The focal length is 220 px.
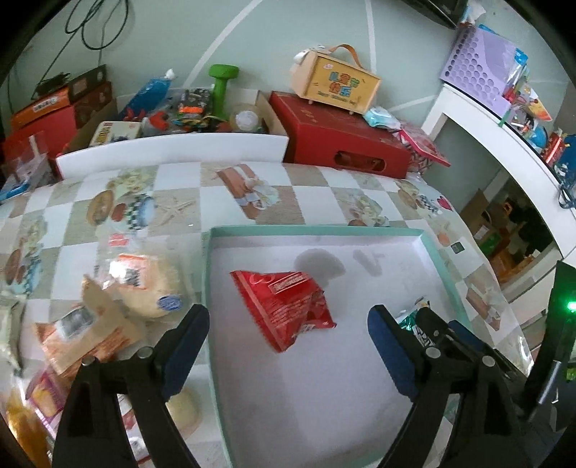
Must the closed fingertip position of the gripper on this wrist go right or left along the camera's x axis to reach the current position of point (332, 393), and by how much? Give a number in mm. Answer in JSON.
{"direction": "right", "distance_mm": 40}

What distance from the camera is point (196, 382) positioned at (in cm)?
14.1

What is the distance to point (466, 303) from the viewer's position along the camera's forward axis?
25.0 cm

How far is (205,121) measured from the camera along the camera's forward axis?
0.402 meters

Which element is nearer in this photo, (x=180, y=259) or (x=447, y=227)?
(x=180, y=259)

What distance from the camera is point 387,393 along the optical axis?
0.543ft

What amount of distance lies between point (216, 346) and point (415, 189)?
46.3cm

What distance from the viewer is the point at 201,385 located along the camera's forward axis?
5.51 inches

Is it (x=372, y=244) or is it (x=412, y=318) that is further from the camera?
(x=372, y=244)

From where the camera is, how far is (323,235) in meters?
0.240

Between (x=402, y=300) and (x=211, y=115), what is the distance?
1.811 feet

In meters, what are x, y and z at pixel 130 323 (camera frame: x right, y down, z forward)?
(-0.122, 0.059, 0.134)

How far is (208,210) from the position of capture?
23.7 cm

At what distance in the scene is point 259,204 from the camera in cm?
26.3

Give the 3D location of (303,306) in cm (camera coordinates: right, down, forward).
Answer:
(1.1, 4.0, 14.9)

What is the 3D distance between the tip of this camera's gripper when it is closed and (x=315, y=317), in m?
0.055

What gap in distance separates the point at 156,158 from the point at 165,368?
31.0 cm

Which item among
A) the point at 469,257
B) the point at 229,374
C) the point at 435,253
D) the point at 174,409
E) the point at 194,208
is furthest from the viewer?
the point at 469,257

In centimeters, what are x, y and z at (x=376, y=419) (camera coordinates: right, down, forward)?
(8.4, 16.1, 14.8)

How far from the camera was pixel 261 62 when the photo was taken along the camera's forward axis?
1.368 ft

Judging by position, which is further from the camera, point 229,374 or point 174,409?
point 229,374

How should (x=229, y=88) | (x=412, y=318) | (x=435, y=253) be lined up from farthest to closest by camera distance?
1. (x=229, y=88)
2. (x=435, y=253)
3. (x=412, y=318)

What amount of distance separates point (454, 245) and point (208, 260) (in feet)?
1.287

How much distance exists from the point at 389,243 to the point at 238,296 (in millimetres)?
210

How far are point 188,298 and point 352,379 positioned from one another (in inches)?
6.49

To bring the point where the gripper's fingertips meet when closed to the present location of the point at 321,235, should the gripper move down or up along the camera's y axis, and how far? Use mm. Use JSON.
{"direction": "up", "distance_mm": 49}

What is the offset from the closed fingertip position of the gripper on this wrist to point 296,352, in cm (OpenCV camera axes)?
(0.8, 5.4, 4.3)
